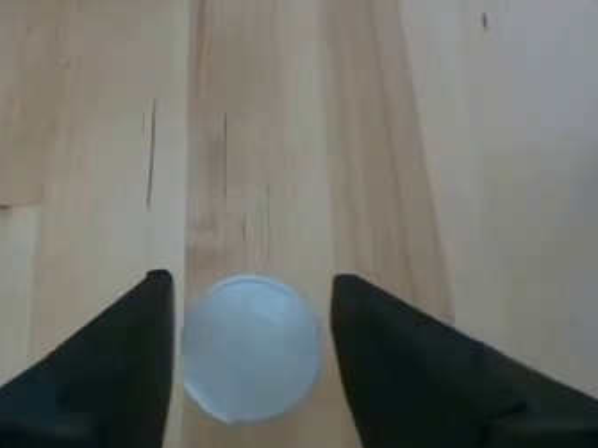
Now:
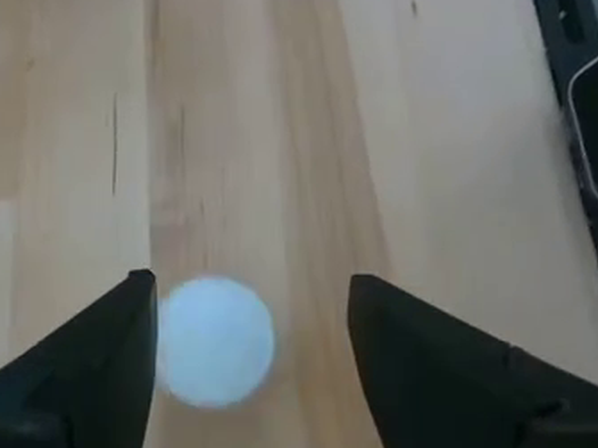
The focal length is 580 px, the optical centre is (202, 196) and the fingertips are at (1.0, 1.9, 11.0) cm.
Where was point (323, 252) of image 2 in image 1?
[375, 270]
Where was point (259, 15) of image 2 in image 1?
[313, 22]
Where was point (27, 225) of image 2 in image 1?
[53, 234]
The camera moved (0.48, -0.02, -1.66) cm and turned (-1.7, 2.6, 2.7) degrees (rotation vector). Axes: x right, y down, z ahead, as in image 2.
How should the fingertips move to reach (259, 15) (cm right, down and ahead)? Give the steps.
In image 1: (313, 22)
Lens distortion: small
Corrected for the turn = (313, 22) rotated by (1.7, -2.6, -2.7) degrees = (278, 0)
Shift in x = 278 - 259 = 19 px
Pixels from centre = 278 - 202 = 76 px
Depth = (focal length × move right - pixels from centre × move ahead) / shift = (580 × 0.48 - 76 × (-1.66)) / 19 = (278.4 - (-126.16)) / 19 = 404.56 / 19 = 21.3 cm
Right of the camera = (x - centre x) × depth / focal length = (259 - 202) × 21.3 / 580 = 2.1 cm
Down from the camera = (y - centre y) × depth / focal length = (15 - 196) × 21.3 / 580 = -6.6 cm
From the fingertips = (right, down, depth) - fingertips = (2.1, -6.6, 21.3) - (1.0, 1.9, 11.0) = (1.1, -8.5, 10.3) cm
Between the fingers? no
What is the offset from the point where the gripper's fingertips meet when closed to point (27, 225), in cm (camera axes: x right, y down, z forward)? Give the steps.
In image 1: (53, 234)
Lens distortion: small
Corrected for the turn = (53, 234) rotated by (1.7, -2.6, -2.7) degrees = (26, 225)
Shift in x = 26 - 27 = -1 px, too small to triangulate
Depth ≈ 19.5 cm
Right of the camera = (x - centre x) × depth / focal length = (27 - 202) × 19.5 / 580 = -5.9 cm
Down from the camera = (y - centre y) × depth / focal length = (225 - 196) × 19.5 / 580 = 1.0 cm
From the fingertips = (right, down, depth) - fingertips = (-5.9, 1.0, 19.5) - (1.0, 1.9, 11.0) = (-6.9, -0.9, 8.5) cm
Between the fingers? no
